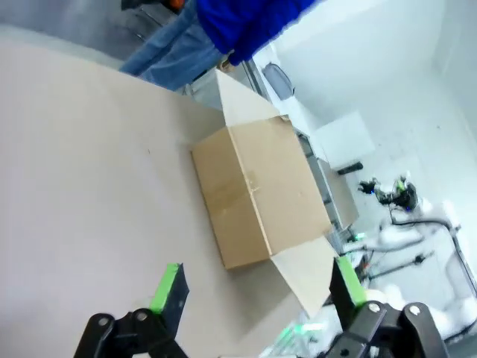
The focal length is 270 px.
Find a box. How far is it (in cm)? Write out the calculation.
Location: (264, 201)
Edge pixels: (207, 209), (313, 178)
Span in pixels = √((313 - 207)² + (209 - 178)²) = 110 px
Real span ≈ 20.8 cm
Distance = focal length × real span / span in pixels = 270 × 20.8 / 110 = 51.1 cm
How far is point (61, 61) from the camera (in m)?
0.33
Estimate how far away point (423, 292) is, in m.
2.65
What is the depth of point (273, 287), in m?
0.61
